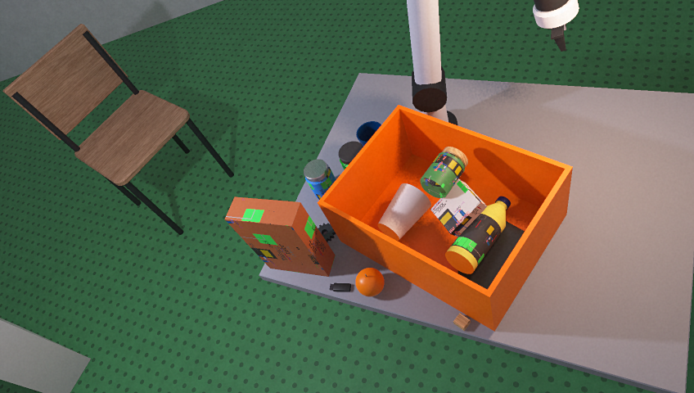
| the spot at pixel (x=326, y=193) z distance from camera | 104.9 centimetres |
| distance from camera to the cup at (x=403, y=211) | 108.3 centimetres |
| the cup at (x=403, y=211)–the spot at pixel (x=367, y=151) distance | 15.3 centimetres |
